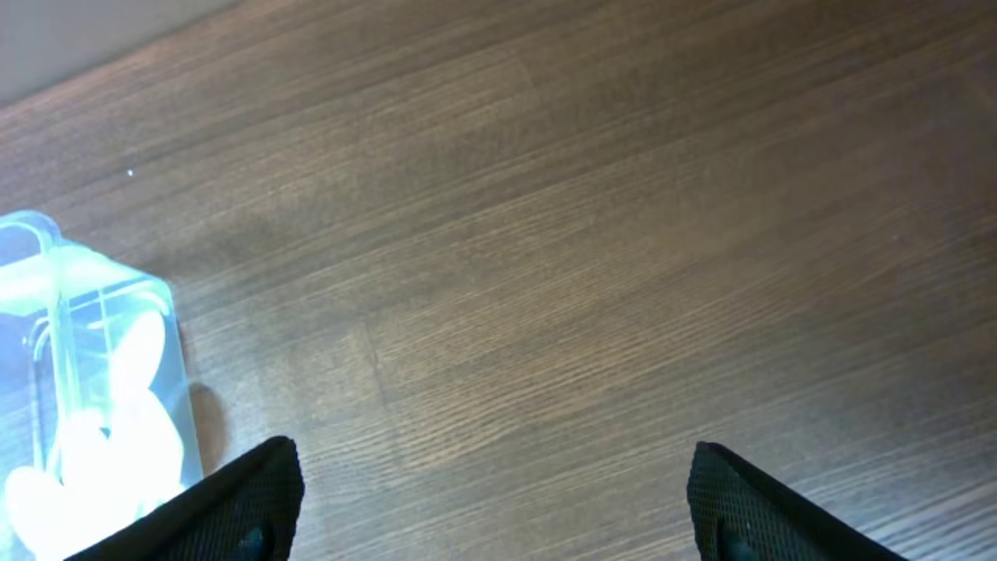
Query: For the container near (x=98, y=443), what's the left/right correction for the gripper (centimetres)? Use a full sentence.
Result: Lining my fingers up with the container near (x=98, y=443) takes a sideways move of 25.0 centimetres to the left.
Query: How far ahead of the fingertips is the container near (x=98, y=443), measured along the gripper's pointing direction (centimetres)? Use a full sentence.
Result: In the pointing direction, the distance still to close between the jaws and the container near (x=98, y=443) is 17.0 centimetres.
